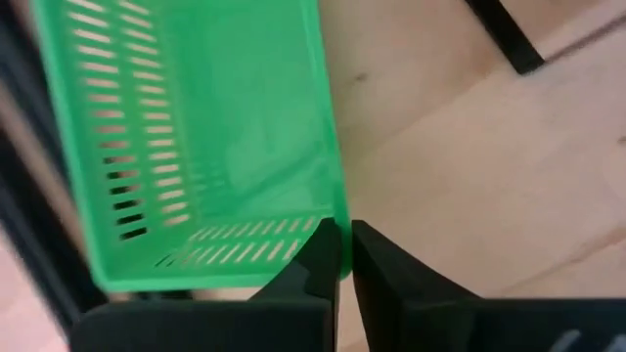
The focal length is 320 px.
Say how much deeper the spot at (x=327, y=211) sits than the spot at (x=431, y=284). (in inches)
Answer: 4.4 in
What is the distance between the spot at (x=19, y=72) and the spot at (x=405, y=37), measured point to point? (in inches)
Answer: 9.6 in
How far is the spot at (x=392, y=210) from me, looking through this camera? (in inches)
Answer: 6.5 in
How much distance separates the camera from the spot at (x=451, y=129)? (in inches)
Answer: 6.2 in
